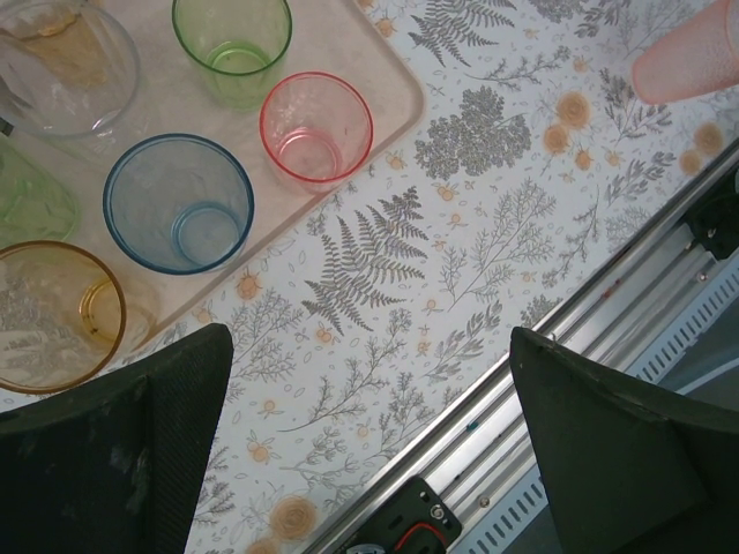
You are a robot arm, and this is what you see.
The z-distance from the camera to the spot at pixel (715, 225) is 507 millimeters.
By my estimate, the spot at pixel (59, 496) is 68 millimeters from the camera.
The range from the camera to the spot at pixel (504, 426) is 450 millimeters.
Measured from the camera, the spot at pixel (450, 81) is 458 millimeters away.
The spot at pixel (192, 283) appears at a camera distance of 392 millimeters.
The distance between the lens and the spot at pixel (225, 449) is 393 millimeters.
Measured in 3D, the distance from the spot at pixel (504, 426) to the spot at pixel (192, 283) is 328 millimeters.
A straight line from the spot at pixel (59, 496) to the spot at pixel (715, 225) would be 631 millimeters long.
